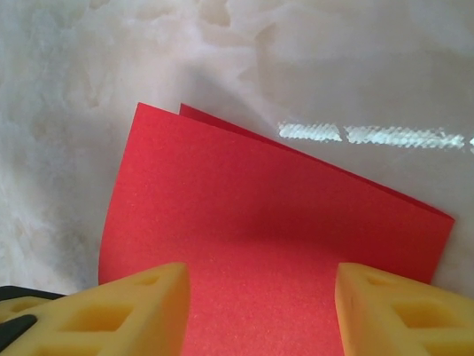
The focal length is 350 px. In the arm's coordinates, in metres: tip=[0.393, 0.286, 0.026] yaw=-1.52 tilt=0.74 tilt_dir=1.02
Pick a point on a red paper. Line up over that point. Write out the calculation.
Red paper: at (262, 218)
Where the gripper would land: (287, 265)
Error right in the picture: about -0.007 m
Error up in the picture: about 0.013 m
Picture right, in the arm's axes = (cos(yaw), sin(yaw)) = (cos(-1.52), sin(-1.52)) = (0.051, -0.999)
Picture up, in the arm's axes = (-sin(yaw), cos(yaw)) = (0.999, 0.051)
Move = error right * picture right + error up * picture up = -0.007 * (0.051, -0.999) + 0.013 * (0.999, 0.051) = (0.013, 0.008) m
Target = tip + move = (0.393, 0.286) + (0.013, 0.008) = (0.406, 0.294) m
Distance to move = sqrt(0.013^2 + 0.008^2) = 0.015 m
Lined up before the move (within 0.02 m)? 0.015 < 0.02, so yes
